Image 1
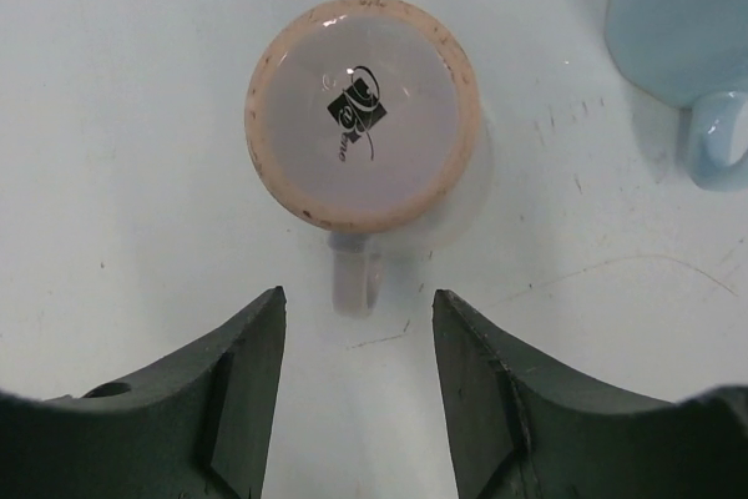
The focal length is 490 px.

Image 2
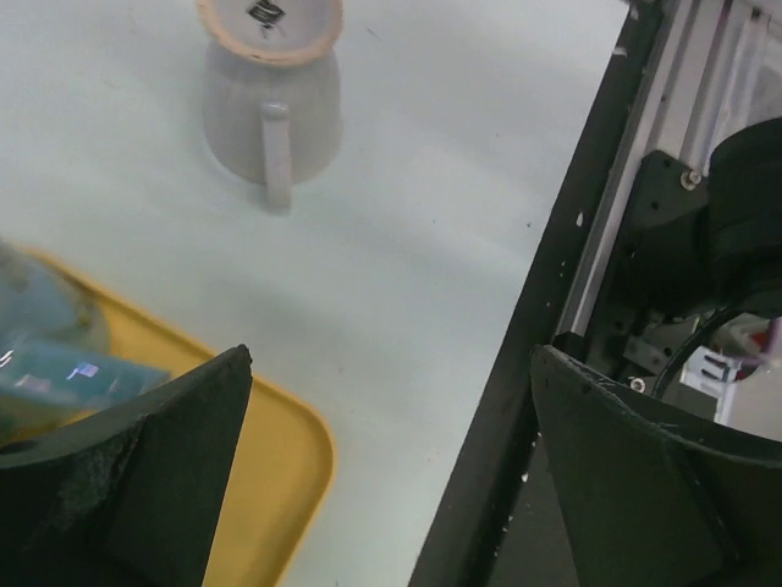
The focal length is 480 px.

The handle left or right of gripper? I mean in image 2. Left
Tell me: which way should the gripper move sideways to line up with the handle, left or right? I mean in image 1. Right
